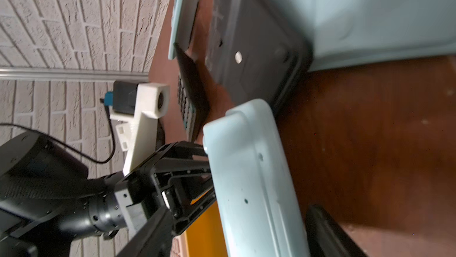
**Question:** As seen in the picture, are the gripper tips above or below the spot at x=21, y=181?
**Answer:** below

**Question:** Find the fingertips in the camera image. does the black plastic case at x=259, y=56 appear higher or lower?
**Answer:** higher

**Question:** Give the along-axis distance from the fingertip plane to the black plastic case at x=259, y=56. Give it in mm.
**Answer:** 84mm

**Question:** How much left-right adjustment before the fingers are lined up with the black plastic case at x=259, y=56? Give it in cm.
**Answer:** 1.2cm to the right

